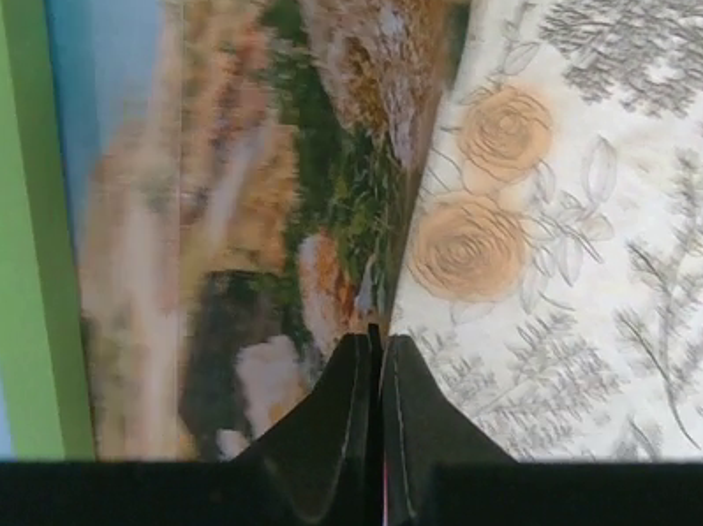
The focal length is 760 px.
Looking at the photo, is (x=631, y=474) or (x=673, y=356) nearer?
(x=631, y=474)

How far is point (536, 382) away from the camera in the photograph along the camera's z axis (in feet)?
0.86

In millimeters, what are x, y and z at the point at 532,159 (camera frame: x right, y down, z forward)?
(54, -31, 222)

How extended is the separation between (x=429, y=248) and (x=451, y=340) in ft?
0.12

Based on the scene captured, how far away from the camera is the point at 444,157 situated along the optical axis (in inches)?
8.92

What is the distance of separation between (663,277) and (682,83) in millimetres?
63

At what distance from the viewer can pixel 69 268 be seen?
0.26m

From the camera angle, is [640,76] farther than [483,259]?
No

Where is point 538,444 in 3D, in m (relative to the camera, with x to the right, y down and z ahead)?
(0.069, 0.067, 0.278)

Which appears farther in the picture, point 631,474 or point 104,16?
point 104,16

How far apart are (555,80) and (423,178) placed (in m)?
0.05

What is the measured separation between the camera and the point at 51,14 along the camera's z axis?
21.9 centimetres

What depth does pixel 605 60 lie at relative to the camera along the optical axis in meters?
0.20

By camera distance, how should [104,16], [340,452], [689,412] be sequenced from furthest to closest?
[689,412] > [104,16] > [340,452]

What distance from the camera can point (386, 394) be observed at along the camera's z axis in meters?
0.11

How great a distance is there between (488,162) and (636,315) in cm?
7.3

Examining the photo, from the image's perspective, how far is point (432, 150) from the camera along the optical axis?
0.23 m

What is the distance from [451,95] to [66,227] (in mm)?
130

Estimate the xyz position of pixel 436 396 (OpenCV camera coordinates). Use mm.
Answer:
(12, 19, 105)

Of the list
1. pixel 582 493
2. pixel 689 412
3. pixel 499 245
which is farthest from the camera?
pixel 689 412

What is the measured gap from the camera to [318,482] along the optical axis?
76 millimetres

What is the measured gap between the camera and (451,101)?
0.712 feet

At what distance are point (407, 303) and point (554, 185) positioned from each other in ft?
0.21
